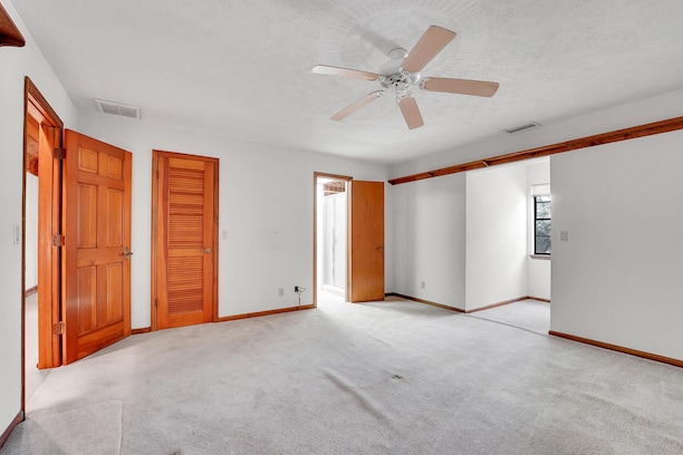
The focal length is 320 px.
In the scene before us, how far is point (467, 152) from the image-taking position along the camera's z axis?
470cm

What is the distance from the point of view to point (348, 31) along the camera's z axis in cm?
203

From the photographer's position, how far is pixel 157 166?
378cm

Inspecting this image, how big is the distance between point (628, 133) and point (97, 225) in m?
5.23

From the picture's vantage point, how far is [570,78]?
104 inches

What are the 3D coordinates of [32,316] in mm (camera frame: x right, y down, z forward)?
(-4081, 1172, 4221)

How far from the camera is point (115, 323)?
3.33m

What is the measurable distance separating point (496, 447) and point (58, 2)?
3.45 m

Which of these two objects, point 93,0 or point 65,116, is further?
point 65,116

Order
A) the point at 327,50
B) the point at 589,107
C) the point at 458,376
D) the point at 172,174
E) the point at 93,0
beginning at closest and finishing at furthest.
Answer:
the point at 93,0
the point at 327,50
the point at 458,376
the point at 589,107
the point at 172,174

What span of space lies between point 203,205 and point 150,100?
1.37m

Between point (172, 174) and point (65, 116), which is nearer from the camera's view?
point (65, 116)

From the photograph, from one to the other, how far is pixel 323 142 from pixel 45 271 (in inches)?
127

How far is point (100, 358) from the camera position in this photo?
9.59ft

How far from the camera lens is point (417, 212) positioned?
18.2 feet

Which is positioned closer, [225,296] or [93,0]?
[93,0]

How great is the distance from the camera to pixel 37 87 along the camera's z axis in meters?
2.23

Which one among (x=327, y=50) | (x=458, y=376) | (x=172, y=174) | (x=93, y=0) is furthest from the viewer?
(x=172, y=174)

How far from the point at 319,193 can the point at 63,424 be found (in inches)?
230

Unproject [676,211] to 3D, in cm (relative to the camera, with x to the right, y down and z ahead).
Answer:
(301, -15, 293)

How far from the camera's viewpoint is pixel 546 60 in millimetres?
2372

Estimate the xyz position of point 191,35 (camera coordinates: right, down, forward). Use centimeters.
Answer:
(-96, -123, 206)

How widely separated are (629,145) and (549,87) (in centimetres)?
118
